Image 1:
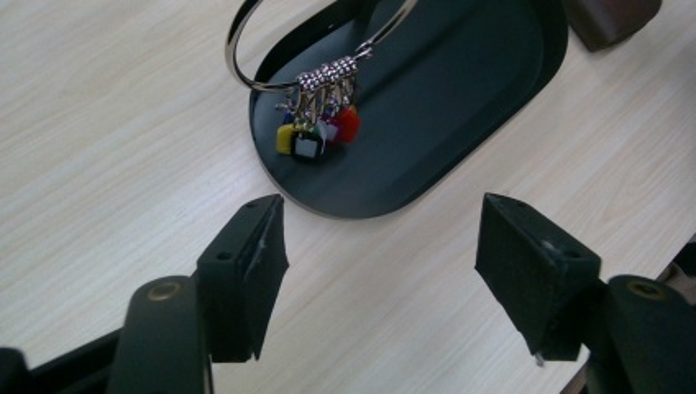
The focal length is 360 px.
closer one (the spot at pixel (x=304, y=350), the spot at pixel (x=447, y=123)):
spot at pixel (x=304, y=350)
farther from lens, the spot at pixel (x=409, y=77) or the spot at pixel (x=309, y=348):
spot at pixel (x=409, y=77)
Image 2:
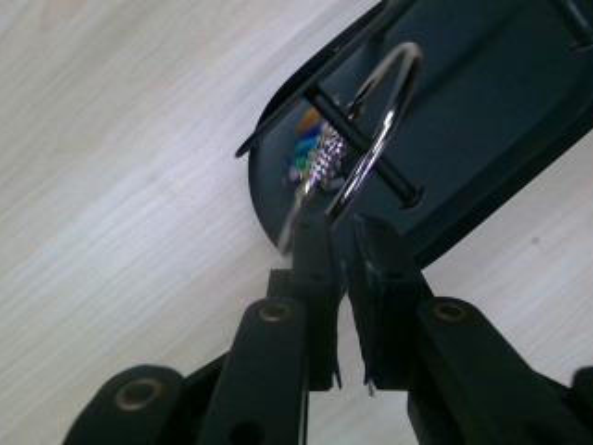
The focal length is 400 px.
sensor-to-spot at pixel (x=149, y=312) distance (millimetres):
289
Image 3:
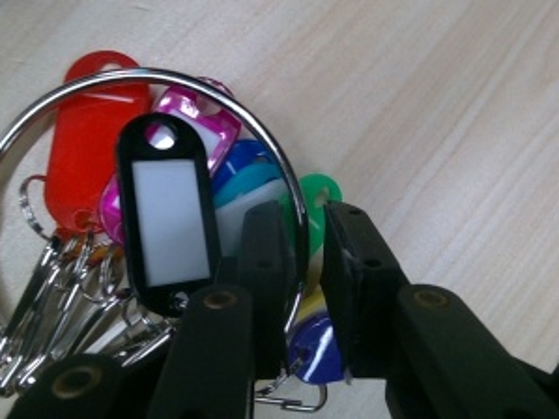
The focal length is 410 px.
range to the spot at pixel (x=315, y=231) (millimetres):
98
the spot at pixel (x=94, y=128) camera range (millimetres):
99
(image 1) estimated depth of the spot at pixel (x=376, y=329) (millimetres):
270
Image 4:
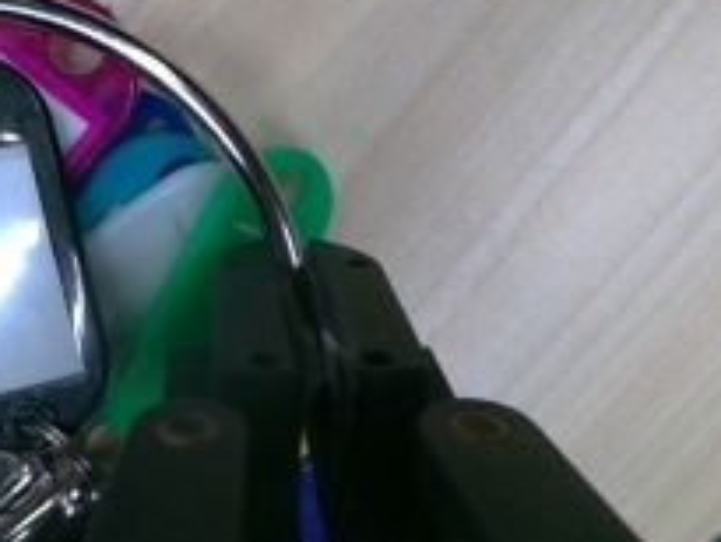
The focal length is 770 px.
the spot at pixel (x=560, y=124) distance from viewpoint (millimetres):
123
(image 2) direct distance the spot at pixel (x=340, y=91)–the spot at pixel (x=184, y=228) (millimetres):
144
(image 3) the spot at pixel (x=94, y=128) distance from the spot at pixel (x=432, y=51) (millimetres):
103
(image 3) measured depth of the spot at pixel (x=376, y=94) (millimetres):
125
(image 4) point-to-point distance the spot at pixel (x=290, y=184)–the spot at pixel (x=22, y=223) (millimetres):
34
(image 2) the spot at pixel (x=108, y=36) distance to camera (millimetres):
268
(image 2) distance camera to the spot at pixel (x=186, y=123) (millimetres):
277
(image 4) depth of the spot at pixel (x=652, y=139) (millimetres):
128
